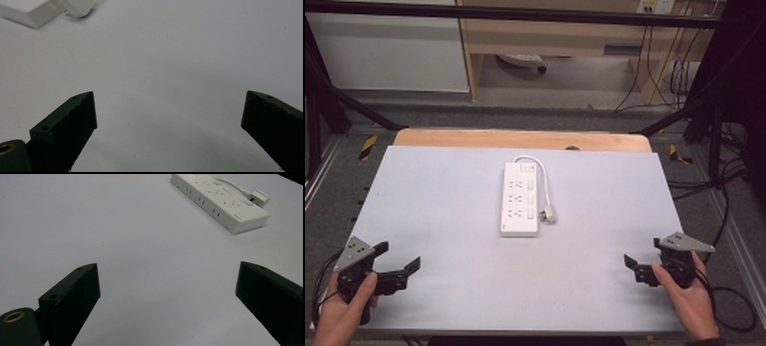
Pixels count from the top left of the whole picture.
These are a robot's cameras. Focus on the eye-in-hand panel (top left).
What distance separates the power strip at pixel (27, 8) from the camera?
220 millimeters
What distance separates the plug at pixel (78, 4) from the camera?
226 millimeters
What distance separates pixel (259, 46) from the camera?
180 millimeters
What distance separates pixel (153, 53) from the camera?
186 millimeters
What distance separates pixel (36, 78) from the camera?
176 millimeters
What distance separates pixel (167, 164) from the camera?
117 millimeters
